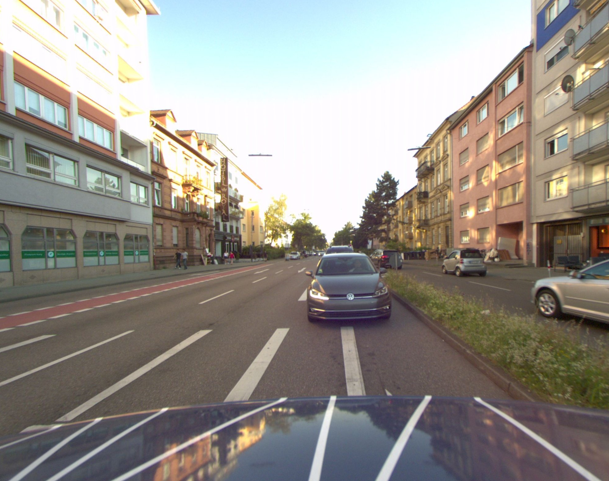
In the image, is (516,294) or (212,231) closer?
(516,294)

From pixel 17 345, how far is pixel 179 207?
2601 centimetres

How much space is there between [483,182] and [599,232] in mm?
12180

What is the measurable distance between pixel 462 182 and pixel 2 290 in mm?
35887

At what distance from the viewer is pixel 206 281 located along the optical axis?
17441mm

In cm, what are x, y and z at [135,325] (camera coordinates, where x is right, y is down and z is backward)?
(-405, 210, -723)

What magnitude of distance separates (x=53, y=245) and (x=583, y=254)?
2987 cm

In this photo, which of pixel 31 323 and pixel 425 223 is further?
pixel 425 223

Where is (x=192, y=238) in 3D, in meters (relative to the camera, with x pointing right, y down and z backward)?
(-11.46, -0.13, -30.79)

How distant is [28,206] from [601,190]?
28436 millimetres

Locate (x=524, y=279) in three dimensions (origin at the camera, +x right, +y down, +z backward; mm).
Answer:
(11547, 2047, -13394)

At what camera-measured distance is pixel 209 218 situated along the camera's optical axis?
124ft

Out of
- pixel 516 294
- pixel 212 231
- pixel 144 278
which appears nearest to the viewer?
pixel 516 294

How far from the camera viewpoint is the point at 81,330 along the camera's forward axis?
708cm

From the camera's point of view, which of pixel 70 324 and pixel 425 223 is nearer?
pixel 70 324

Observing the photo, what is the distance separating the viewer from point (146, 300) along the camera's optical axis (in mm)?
11082

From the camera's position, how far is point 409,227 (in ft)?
165

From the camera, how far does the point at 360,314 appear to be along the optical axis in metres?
5.06

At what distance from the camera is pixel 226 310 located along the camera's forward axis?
855 centimetres

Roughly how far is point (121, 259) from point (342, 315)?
72.2 feet

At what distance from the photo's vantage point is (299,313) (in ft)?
24.9

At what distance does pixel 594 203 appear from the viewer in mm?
12775

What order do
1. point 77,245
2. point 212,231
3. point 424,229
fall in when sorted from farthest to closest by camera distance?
point 424,229 > point 212,231 > point 77,245
